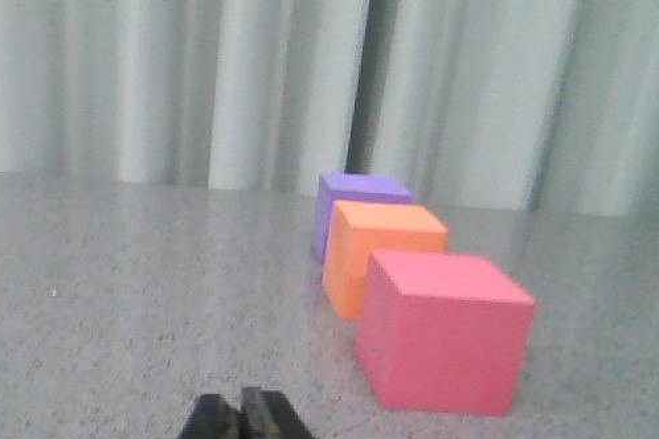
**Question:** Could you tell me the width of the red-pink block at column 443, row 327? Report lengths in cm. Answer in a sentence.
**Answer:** That'd be about 8.4 centimeters.

